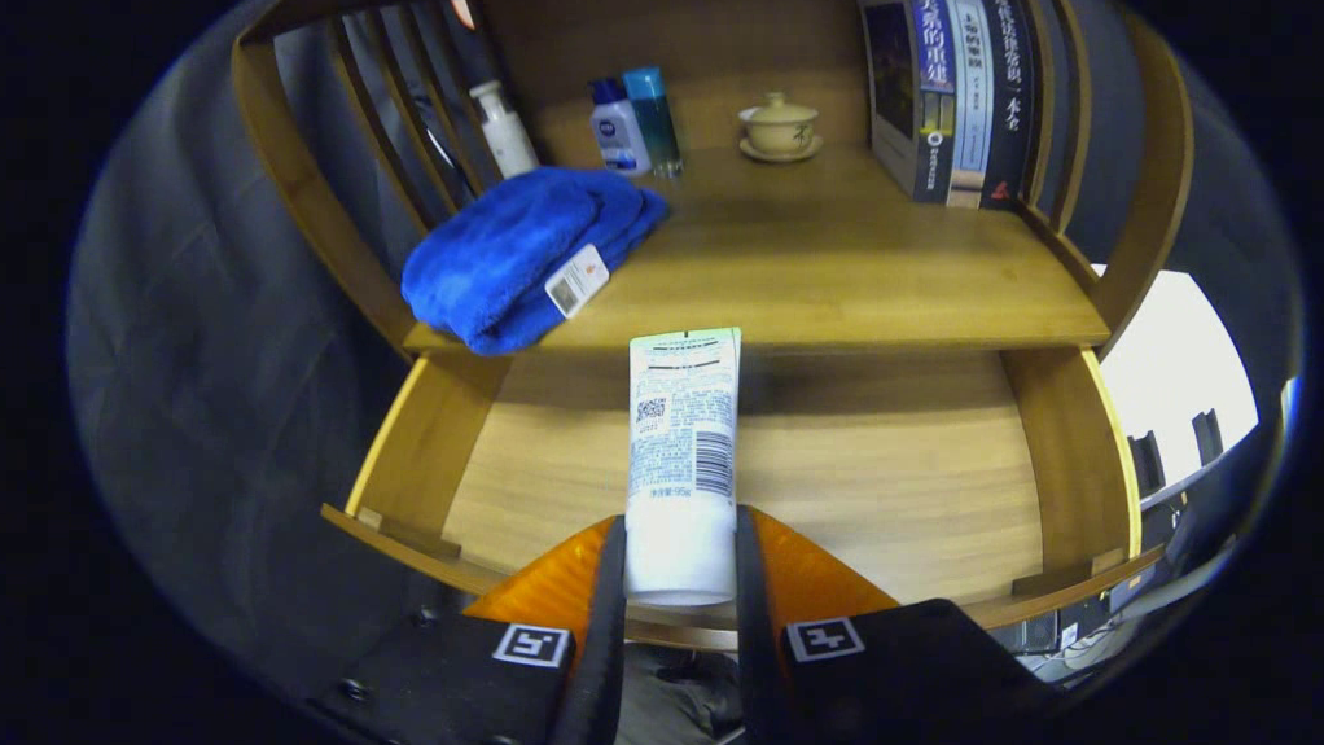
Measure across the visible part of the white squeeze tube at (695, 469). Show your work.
Real span ~ 3.7 cm
Edges: (629, 468), (735, 470)
Span in pixels = sqrt((735 - 629)**2 + (470 - 468)**2) = 106 px
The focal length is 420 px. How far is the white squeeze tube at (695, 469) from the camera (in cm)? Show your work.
Distance from the camera = focal length * real span / span in pixels = 420 * 3.7 / 106 = 14.7 cm
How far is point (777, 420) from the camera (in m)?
0.34
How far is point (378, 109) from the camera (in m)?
0.24
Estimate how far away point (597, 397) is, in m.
0.40
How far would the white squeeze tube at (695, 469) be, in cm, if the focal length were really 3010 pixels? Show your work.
Distance from the camera = focal length * real span / span in pixels = 3010 * 3.7 / 106 = 105.1 cm
